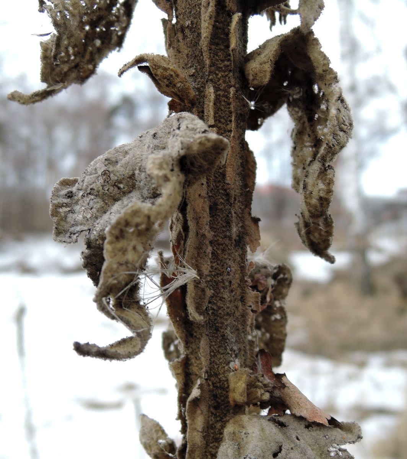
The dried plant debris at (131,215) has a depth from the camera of one hundred seventeen millimetres.
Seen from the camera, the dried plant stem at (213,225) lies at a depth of one hundred forty-two millimetres.
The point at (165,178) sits one hundred seventeen millimetres from the camera.
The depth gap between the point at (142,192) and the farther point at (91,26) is thirty-four millimetres.
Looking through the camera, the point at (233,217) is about one hundred forty-five millimetres away.
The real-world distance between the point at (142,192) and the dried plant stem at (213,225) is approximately twenty-two millimetres.
